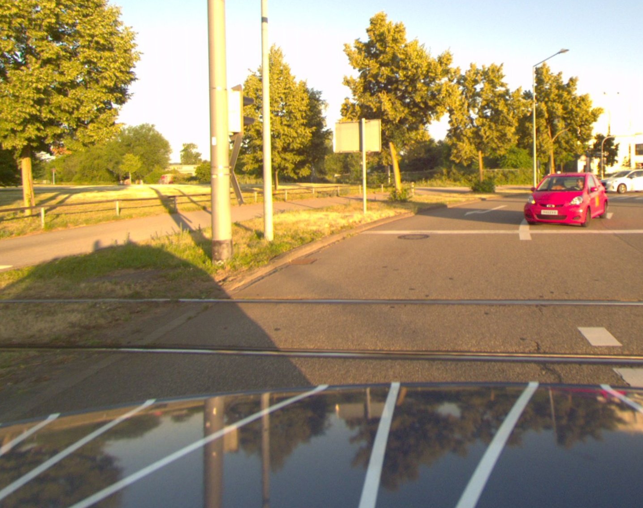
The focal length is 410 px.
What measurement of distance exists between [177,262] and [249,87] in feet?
56.8

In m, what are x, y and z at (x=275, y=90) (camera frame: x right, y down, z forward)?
(-2.37, -8.83, 21.84)

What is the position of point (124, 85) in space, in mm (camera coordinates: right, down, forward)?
(-6709, -5903, 14930)

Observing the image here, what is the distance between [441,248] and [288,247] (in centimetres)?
341

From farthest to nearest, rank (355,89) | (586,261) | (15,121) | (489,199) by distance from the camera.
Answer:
(489,199)
(355,89)
(15,121)
(586,261)

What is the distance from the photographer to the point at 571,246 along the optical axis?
8037 mm

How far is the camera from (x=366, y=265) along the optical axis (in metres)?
7.78

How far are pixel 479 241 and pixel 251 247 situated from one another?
5.26 meters

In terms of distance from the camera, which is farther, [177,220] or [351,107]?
[351,107]

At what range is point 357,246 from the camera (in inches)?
384

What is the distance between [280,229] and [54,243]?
18.7 ft

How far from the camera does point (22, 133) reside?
551 inches

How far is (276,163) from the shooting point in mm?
23277

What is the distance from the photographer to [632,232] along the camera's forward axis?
9.14 metres

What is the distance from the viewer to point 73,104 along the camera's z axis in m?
14.1

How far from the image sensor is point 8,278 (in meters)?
8.56

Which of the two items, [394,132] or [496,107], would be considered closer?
[394,132]

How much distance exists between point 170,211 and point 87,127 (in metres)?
4.09

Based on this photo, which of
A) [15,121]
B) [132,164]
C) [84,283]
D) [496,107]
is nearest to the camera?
[84,283]

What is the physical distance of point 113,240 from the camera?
12.0 meters

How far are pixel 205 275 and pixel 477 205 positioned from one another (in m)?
14.6

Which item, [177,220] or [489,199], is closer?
[177,220]

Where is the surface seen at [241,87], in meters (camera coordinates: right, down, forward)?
(-4.71, -10.01, 24.59)
